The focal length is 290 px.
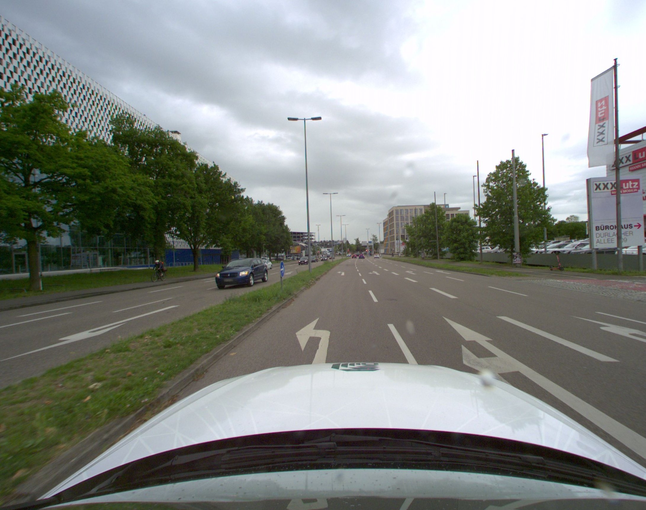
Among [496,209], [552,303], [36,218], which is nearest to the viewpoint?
[552,303]

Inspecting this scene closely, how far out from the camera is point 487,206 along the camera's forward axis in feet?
83.3

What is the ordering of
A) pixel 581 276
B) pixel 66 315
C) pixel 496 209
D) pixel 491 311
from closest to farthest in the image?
pixel 491 311, pixel 66 315, pixel 581 276, pixel 496 209

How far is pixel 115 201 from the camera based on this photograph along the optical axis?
22297mm

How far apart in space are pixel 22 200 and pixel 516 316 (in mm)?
23544

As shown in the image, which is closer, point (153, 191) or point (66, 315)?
point (66, 315)

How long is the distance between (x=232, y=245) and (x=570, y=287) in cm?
5526

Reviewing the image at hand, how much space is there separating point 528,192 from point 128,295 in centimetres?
2932

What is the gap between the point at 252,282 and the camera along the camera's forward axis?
15.8m

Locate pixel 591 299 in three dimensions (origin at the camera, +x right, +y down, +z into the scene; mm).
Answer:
(8876, 1465, 8599)

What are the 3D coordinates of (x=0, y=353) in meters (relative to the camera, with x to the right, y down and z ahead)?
(-5.51, 1.67, 5.56)

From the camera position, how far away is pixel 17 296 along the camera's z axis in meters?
17.2

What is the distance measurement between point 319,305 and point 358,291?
143 inches

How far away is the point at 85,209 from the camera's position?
20.1 metres

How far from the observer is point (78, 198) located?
871 inches

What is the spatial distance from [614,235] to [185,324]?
73.2 feet

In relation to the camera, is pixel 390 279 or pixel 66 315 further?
pixel 390 279

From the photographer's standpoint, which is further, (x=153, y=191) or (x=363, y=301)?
(x=153, y=191)

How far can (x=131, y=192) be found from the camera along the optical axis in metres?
20.8

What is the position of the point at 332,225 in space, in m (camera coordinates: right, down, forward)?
(1.93, -5.03, 49.98)

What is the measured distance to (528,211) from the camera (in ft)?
75.5

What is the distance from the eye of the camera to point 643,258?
1837 centimetres

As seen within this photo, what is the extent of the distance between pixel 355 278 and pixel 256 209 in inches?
2441
